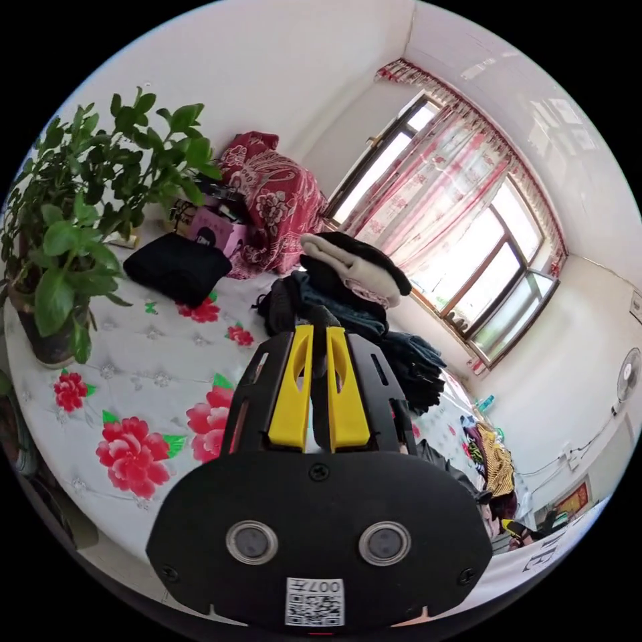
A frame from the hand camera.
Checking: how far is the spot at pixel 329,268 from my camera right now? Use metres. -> 0.569 metres
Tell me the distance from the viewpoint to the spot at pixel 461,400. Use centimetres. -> 158.1 centimetres
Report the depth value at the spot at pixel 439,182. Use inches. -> 54.4 inches
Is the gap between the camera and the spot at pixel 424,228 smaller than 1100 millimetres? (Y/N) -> N
